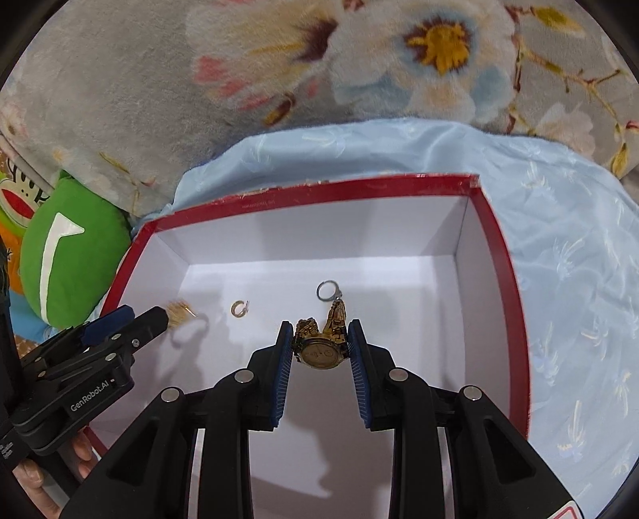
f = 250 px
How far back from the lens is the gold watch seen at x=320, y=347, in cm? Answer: 11.3 centimetres
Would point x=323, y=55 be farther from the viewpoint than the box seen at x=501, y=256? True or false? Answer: True
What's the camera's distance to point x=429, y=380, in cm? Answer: 15.5 centimetres
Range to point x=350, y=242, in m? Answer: 0.210 metres
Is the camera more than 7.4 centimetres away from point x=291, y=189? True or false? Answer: True
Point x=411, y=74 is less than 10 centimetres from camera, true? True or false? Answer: False
